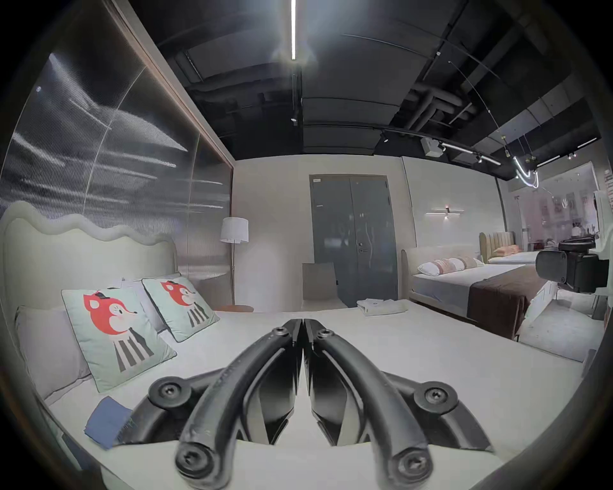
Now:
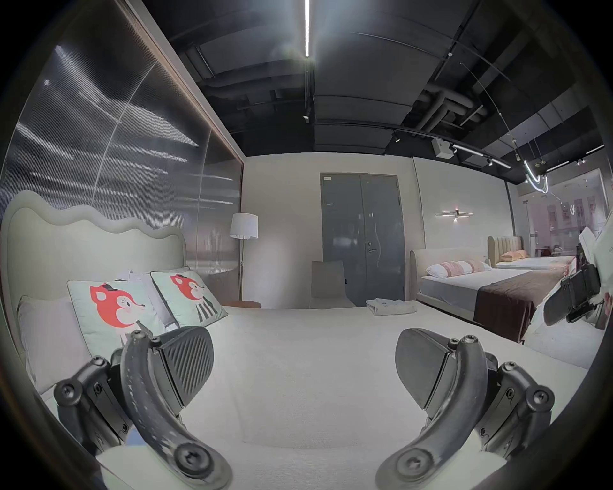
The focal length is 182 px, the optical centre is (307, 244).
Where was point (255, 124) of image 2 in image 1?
[244, 127]
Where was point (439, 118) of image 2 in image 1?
[427, 117]
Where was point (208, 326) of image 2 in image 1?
[199, 332]
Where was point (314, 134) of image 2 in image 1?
[303, 136]
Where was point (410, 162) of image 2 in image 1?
[399, 162]
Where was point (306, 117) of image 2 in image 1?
[293, 119]
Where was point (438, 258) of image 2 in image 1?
[430, 256]
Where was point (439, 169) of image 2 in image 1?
[428, 168]
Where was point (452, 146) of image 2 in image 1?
[441, 145]
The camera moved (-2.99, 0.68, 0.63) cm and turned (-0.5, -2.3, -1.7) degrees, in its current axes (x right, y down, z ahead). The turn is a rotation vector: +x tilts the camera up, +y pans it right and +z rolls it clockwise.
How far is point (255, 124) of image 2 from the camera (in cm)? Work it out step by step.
Match in image 1: (244, 127)
Lens distortion: too large to triangulate
Estimated depth ≈ 308.9 cm
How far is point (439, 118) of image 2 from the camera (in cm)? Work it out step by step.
Match in image 1: (427, 117)
Lens distortion: too large to triangulate
Estimated depth ≈ 231.5 cm
